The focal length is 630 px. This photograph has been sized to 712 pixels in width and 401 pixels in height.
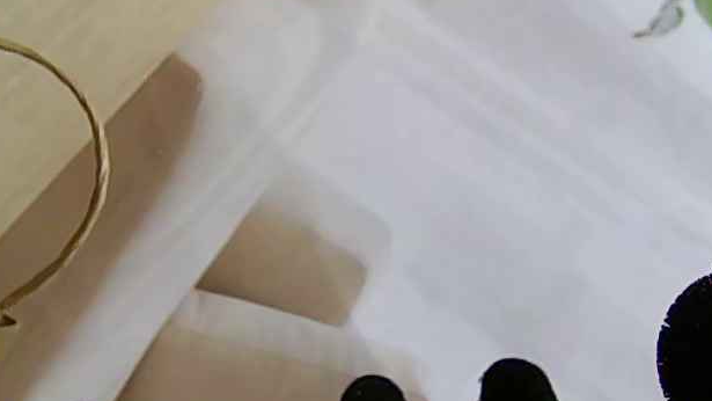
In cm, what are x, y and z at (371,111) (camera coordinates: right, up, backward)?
(1.6, 9.1, -66.3)

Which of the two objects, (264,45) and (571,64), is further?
(571,64)

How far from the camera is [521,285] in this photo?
640mm

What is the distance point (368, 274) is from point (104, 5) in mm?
317

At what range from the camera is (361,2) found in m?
0.714

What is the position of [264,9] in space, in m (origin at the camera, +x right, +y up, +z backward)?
(-0.095, 0.197, -0.670)

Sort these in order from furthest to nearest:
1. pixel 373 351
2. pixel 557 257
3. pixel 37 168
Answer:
pixel 557 257, pixel 373 351, pixel 37 168

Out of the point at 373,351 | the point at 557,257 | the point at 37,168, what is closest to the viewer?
the point at 37,168

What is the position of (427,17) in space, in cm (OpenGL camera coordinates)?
(8.3, 20.8, -73.2)

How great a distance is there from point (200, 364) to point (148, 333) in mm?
49

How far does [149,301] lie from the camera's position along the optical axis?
0.520 meters

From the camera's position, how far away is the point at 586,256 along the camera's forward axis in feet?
2.212

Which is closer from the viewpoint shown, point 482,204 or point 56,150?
point 56,150

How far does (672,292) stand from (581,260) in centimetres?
11.6

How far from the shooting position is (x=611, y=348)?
0.645 metres

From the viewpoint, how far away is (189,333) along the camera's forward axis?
519 millimetres

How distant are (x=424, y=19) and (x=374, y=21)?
0.204 feet

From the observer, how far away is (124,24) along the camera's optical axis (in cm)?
46.9

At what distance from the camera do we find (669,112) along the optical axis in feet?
2.566

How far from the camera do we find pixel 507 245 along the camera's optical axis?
2.140 feet

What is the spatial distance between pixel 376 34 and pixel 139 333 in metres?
0.400

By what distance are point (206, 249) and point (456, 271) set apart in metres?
0.242

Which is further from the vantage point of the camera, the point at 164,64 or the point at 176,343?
the point at 164,64
